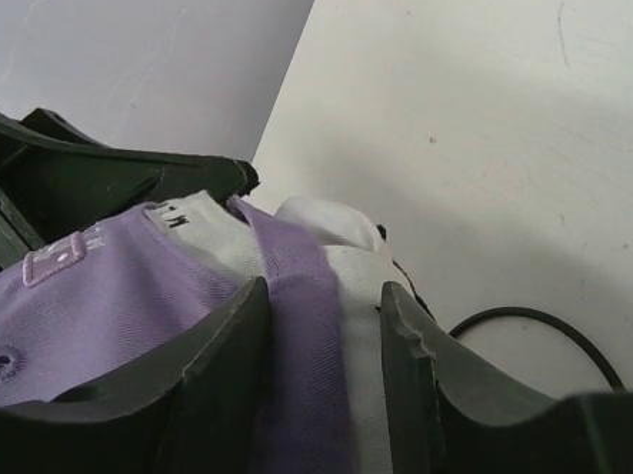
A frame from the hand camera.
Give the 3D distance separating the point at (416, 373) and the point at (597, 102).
9.8 inches
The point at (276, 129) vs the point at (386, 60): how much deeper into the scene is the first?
5.8 inches
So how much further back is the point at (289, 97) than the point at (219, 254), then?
16.2 inches
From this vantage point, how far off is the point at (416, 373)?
3.3 inches
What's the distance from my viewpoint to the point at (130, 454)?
2.3 inches
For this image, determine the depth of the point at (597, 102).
10.9 inches
